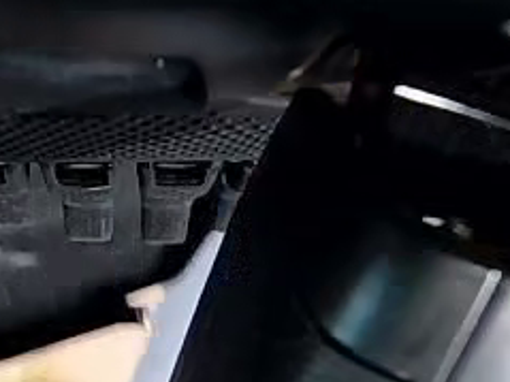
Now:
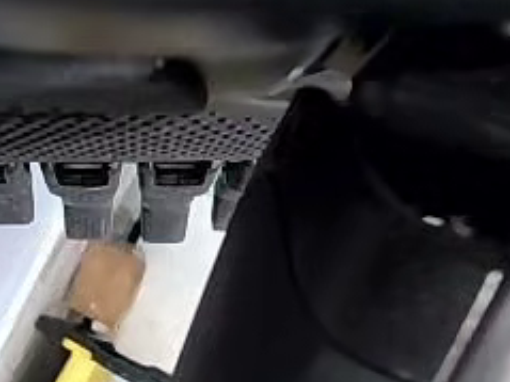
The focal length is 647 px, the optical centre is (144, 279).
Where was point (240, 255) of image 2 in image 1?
on the gripper
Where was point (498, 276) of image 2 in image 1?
on the gripper
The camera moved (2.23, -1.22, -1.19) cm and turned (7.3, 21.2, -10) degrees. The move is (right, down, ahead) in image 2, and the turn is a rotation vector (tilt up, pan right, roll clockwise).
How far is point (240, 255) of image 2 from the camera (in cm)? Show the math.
Match in image 1: it moves with the camera, so can't triangulate
Estimated depth ≈ 6.1 cm
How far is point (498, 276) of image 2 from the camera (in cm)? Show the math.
Match in image 1: it moves with the camera, so can't triangulate
Estimated depth ≈ 5.0 cm
